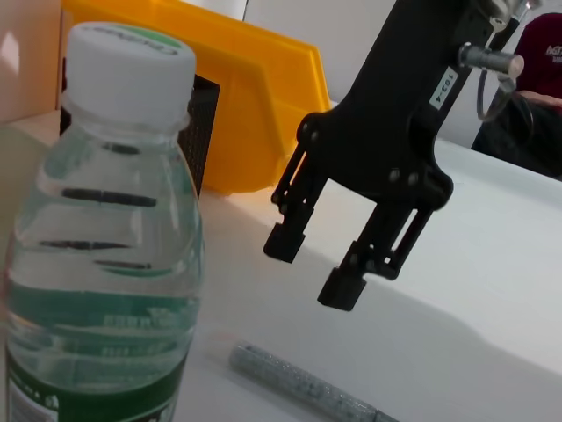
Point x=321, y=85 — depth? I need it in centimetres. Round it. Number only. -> 52
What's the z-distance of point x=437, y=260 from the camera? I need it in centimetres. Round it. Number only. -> 46
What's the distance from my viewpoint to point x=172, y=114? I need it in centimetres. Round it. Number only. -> 14
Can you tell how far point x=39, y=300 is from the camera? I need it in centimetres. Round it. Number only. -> 15
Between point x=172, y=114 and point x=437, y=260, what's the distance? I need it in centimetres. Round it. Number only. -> 37
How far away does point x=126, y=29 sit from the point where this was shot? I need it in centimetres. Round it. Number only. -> 14
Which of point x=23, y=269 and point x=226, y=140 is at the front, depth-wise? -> point x=23, y=269
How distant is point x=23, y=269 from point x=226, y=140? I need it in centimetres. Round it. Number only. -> 30
